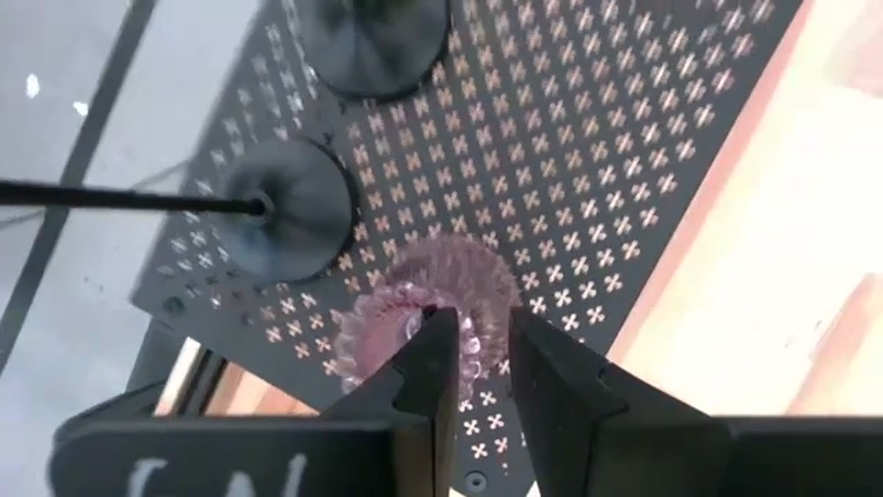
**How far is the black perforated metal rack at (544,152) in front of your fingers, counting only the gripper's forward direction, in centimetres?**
Around 10.4 centimetres.

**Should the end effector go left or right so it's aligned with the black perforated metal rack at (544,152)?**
Right.

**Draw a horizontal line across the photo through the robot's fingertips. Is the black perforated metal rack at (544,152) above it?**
Yes.

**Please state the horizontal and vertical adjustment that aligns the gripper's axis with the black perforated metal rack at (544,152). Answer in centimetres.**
Right: 3.3 centimetres and up: 3.0 centimetres.

